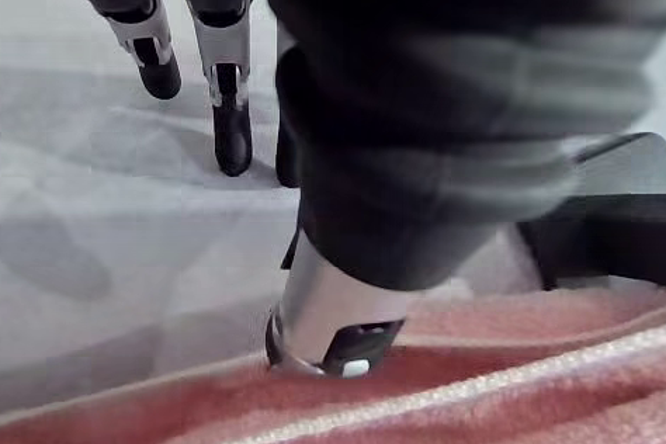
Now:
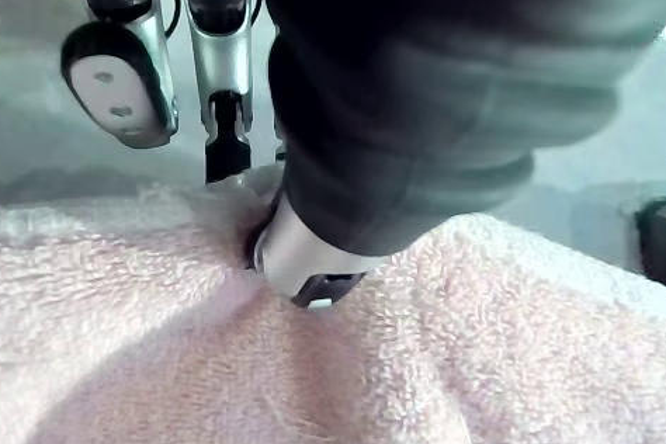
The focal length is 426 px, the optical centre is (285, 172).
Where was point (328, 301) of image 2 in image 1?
on the gripper
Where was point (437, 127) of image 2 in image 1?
on the gripper
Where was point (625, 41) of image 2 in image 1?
on the gripper
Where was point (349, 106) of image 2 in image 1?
on the gripper
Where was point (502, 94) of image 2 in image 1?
on the gripper
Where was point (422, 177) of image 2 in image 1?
on the gripper
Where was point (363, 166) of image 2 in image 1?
on the gripper
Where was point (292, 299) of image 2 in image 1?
on the gripper
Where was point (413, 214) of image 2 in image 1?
on the gripper
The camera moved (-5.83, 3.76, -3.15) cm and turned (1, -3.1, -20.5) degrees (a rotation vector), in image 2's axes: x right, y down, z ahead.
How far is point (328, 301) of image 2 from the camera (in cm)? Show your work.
Same point in image 1: it moves with the camera, so can't triangulate
Depth ≈ 9.9 cm
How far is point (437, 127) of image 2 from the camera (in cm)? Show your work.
Same point in image 1: it moves with the camera, so can't triangulate
Depth ≈ 6.2 cm
